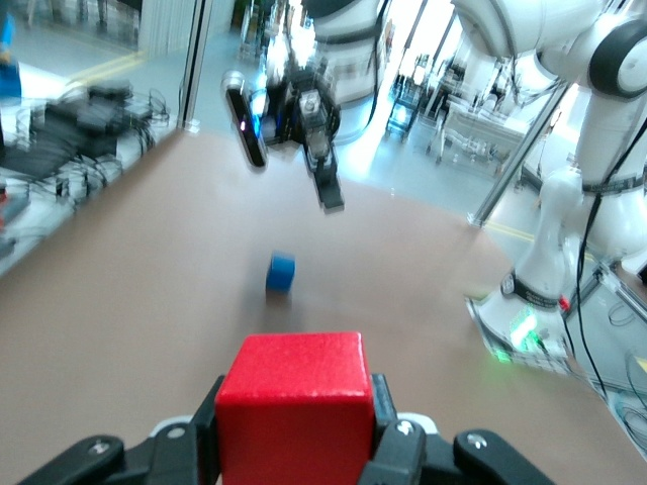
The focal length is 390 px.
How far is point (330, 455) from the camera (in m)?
0.123
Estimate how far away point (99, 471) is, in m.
0.101
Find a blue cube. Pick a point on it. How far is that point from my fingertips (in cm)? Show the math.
Where the fingertips would meet: pixel (302, 395), depth ≈ 16.4 cm
Blue cube: pixel (280, 273), depth ≈ 80.7 cm
Forward = object depth - fingertip depth = 80.7 - 16.4 = 64.3 cm
Right of the fingertips ≈ -8.4 cm
Down from the fingertips ≈ -0.8 cm
Straight-line distance = √(forward² + right² + down²) = √(64.3² + (-8.4)² + (-0.8)²) = 64.9 cm
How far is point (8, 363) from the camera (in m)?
0.514
